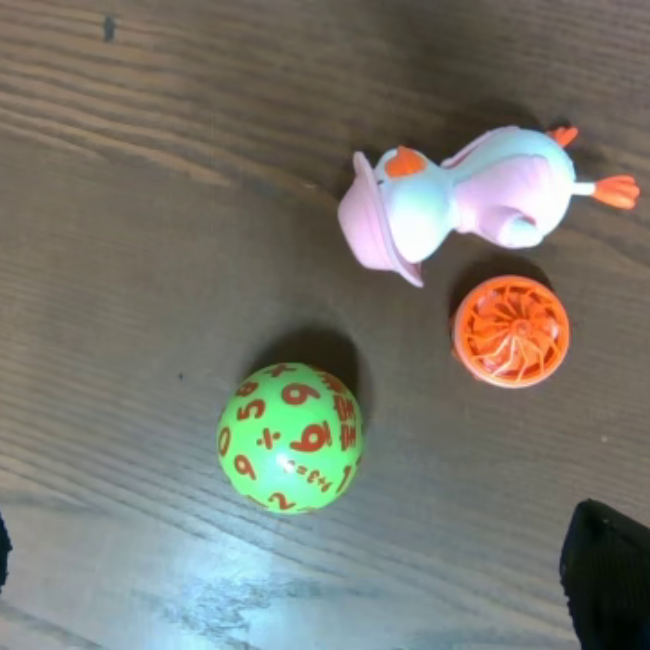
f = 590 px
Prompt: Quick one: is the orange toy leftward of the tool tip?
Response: No

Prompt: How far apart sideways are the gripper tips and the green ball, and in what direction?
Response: Right: 0.8 cm

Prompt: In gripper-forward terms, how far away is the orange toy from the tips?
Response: 17.2 cm

